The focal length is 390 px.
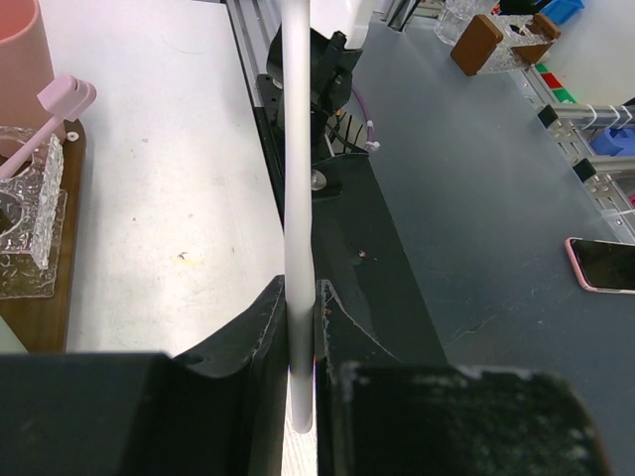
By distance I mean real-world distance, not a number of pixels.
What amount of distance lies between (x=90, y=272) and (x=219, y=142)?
0.20m

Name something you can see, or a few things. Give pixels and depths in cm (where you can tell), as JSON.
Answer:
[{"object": "clear faceted holder", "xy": [35, 223]}, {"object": "pink brush", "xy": [55, 104], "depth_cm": 24.4}, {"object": "phone", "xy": [603, 266], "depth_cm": 53.2}]

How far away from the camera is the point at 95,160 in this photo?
0.40 m

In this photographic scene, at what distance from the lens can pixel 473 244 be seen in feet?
1.62

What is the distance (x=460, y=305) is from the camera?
44.1 cm

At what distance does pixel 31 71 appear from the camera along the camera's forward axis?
0.28 m

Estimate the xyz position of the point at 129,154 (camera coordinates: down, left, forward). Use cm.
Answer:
(-9.5, 20.0, 41.6)

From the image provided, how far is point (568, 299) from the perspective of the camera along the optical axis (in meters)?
0.49

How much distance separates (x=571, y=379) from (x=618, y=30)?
6.143ft

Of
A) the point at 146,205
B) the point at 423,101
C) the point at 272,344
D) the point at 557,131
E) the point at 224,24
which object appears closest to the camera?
the point at 272,344

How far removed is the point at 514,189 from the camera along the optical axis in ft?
1.87

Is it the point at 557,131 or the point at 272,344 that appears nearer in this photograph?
the point at 272,344

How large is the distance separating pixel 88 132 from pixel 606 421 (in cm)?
64.3

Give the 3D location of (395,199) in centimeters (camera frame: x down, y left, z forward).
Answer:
(-5.4, -10.1, 49.2)

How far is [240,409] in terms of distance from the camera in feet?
0.16

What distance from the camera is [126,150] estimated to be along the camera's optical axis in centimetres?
41.8

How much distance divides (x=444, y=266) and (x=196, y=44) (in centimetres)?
43.9

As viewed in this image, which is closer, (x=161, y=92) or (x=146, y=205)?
(x=146, y=205)
